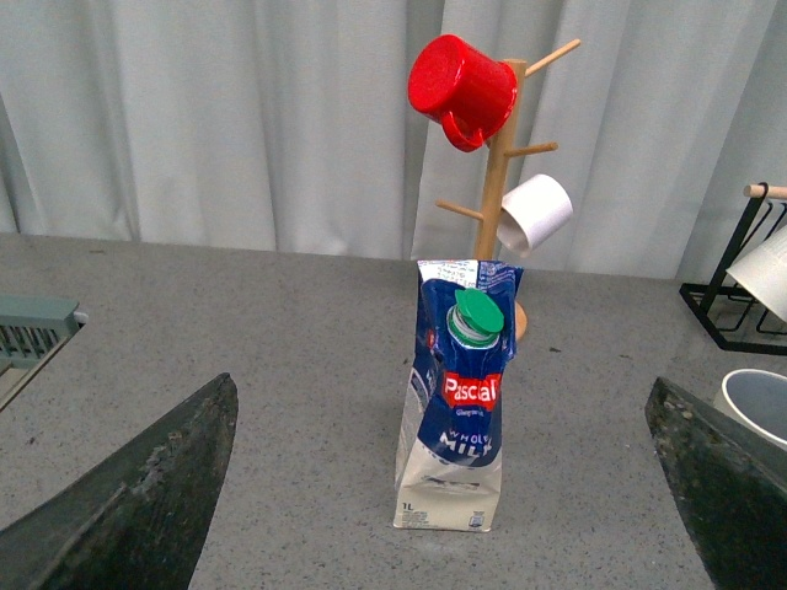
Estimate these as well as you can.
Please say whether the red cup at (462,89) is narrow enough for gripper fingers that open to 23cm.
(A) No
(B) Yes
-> B
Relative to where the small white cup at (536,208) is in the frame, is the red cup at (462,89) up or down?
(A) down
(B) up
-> B
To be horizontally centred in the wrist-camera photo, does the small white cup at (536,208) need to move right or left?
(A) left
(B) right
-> A
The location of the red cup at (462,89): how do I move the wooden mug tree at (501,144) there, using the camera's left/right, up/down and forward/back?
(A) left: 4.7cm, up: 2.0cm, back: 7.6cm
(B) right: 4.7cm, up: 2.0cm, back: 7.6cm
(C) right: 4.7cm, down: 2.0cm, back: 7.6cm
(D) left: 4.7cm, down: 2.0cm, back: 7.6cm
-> A
